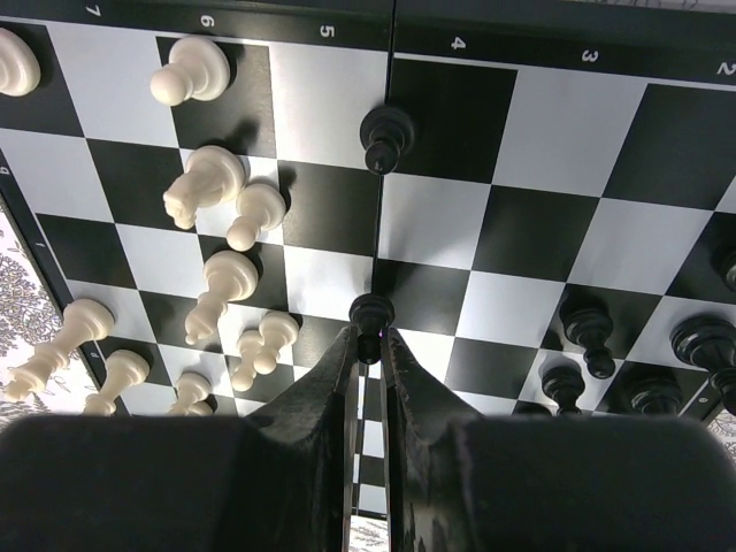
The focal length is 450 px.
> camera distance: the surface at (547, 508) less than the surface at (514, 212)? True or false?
True
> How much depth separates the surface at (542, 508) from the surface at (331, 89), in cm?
9.2cm
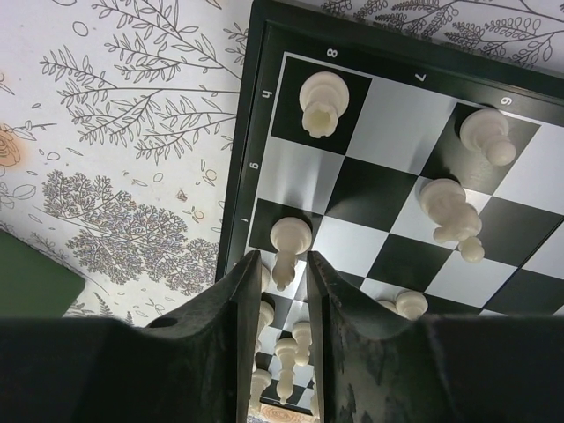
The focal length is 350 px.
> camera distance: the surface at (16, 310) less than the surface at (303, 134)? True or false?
False
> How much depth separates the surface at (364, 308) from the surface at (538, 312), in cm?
9.2cm
